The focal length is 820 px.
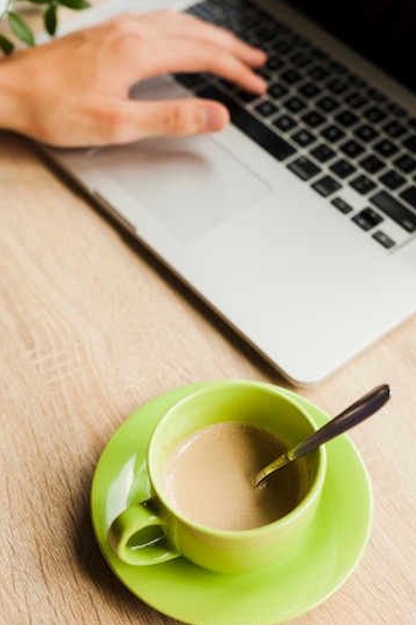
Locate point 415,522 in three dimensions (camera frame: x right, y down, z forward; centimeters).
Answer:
(16, 17, 65)

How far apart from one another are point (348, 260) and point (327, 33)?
1.20 feet

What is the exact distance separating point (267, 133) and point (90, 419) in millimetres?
387

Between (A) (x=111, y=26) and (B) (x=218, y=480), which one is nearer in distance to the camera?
(B) (x=218, y=480)

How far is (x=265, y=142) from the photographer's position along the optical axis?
89cm

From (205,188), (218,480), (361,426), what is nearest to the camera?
(218,480)

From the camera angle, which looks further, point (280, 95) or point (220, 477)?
point (280, 95)

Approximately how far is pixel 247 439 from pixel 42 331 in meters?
0.25

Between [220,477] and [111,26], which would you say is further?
[111,26]

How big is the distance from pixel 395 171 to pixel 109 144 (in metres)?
0.31

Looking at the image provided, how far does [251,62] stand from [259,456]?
0.53m

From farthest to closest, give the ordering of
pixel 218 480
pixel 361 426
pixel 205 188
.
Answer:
pixel 205 188 → pixel 361 426 → pixel 218 480

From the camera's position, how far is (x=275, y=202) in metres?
0.84

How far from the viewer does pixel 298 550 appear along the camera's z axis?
59 cm

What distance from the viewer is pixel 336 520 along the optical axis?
606mm

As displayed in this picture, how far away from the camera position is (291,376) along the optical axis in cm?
71

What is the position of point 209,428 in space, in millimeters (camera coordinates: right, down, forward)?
(1, 87, 613)

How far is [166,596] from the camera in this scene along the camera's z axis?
571mm

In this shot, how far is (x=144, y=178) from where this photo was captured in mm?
861

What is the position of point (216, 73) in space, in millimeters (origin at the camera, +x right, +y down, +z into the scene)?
(9, -271, 931)

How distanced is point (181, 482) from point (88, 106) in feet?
1.47

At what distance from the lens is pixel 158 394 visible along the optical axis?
0.72 m

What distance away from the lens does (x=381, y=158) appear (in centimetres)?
87
